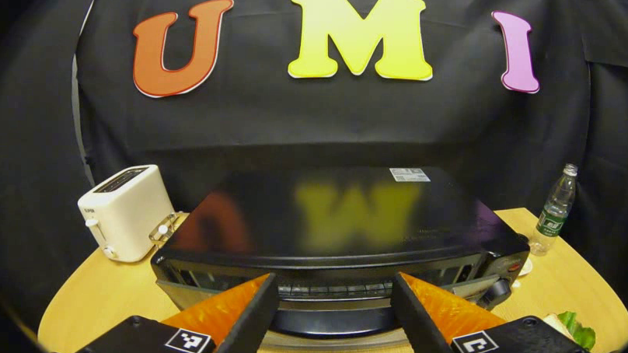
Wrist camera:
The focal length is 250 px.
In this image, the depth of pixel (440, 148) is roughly 52.7 centimeters.
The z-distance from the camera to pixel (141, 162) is 55.6 centimeters.
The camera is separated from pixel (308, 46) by 47.3 centimeters.
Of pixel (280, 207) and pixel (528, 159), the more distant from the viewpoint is pixel (528, 159).
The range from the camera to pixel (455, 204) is 22.0 centimeters.
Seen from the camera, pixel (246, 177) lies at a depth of 31.9 centimeters.
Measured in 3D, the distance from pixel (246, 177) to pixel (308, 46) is 36.5 centimeters.
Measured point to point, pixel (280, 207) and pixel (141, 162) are 55.0 centimeters apart.
